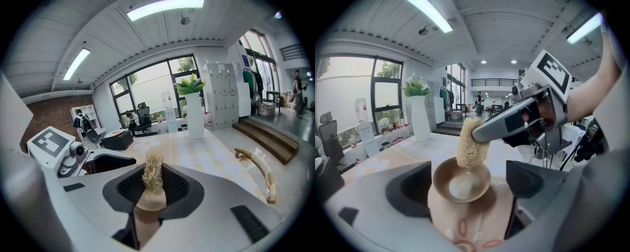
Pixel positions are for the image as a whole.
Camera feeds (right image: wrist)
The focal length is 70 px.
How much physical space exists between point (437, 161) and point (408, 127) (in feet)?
7.851

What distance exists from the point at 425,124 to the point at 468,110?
6154 mm

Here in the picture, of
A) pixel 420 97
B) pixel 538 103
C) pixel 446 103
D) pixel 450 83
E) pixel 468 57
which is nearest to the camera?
pixel 538 103

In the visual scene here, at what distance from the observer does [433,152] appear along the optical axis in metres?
0.266

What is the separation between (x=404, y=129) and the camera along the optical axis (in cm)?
171.0

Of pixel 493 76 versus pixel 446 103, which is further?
pixel 493 76

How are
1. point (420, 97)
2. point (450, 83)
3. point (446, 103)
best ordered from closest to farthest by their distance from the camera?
point (420, 97)
point (446, 103)
point (450, 83)

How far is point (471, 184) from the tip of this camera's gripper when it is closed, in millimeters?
86

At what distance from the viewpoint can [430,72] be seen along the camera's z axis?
253.8cm

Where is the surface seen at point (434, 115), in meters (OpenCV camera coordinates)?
(-1.380, -0.391, 2.588)

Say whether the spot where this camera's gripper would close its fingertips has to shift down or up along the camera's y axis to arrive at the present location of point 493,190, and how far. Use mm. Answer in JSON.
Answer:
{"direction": "down", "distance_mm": 96}

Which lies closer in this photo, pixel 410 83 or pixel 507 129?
pixel 507 129

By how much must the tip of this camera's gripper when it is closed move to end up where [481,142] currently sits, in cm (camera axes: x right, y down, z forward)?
(1.0, -2.5, 1.3)

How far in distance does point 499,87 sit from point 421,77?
5.689 meters

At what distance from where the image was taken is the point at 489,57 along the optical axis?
196.3 cm

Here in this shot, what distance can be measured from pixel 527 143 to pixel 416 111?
1.434ft

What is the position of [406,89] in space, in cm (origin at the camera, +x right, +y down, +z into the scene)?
(-29.2, -16.5, 24.9)

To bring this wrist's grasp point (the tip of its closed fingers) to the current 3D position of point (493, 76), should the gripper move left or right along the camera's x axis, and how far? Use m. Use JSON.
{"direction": "right", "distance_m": 1.918}

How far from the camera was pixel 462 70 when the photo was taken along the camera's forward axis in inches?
219.91

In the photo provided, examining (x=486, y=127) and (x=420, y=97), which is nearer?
(x=486, y=127)

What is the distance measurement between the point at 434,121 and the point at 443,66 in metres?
2.318

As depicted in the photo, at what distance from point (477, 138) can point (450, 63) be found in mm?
3451

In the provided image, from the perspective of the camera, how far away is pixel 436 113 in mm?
2665

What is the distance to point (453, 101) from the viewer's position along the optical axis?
3839 millimetres

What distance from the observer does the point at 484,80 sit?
224.13 inches

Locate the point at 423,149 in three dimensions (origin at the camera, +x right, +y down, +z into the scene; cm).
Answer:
(-20.1, 10.3, 27.6)

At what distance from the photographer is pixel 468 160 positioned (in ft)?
0.406
